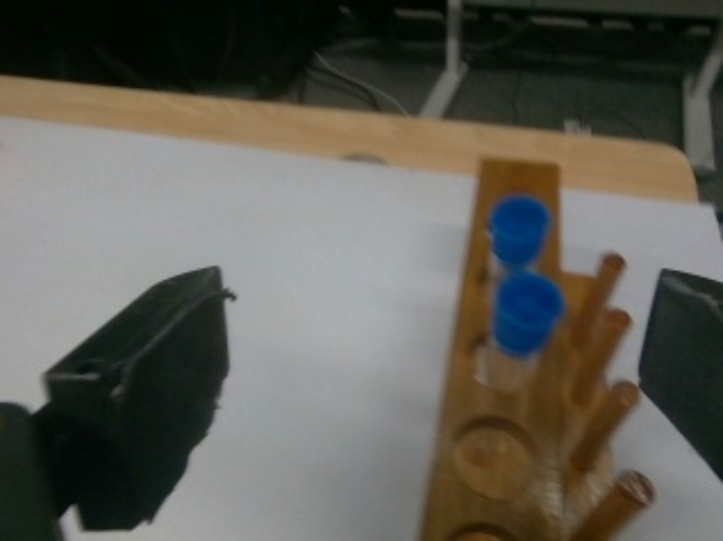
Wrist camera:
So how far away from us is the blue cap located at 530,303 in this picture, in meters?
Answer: 0.121 m or so.
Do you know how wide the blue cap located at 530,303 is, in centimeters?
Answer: About 1.5 cm, judging by the image.
